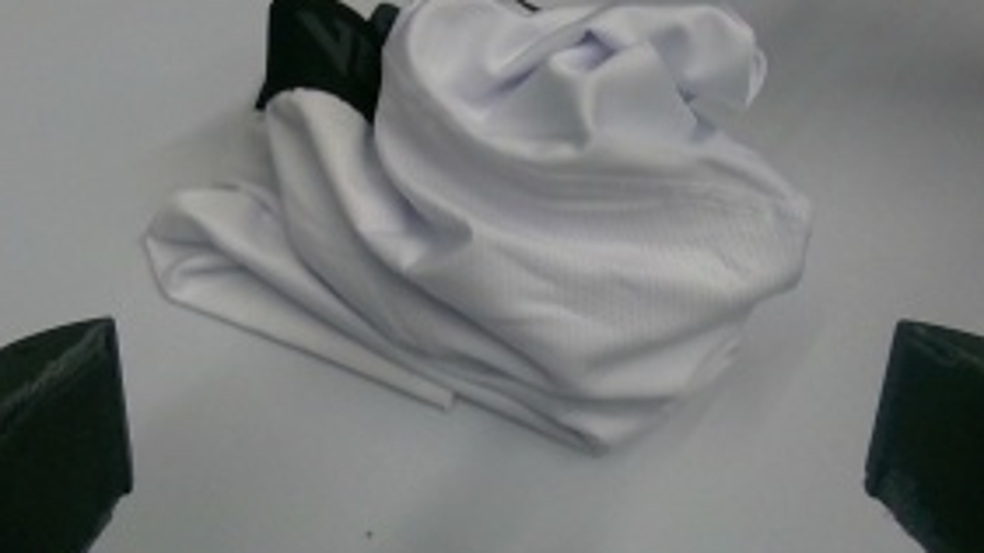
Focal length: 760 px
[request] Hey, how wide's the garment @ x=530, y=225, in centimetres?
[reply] 17.5 cm.
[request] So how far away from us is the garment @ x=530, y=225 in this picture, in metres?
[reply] 0.216 m.
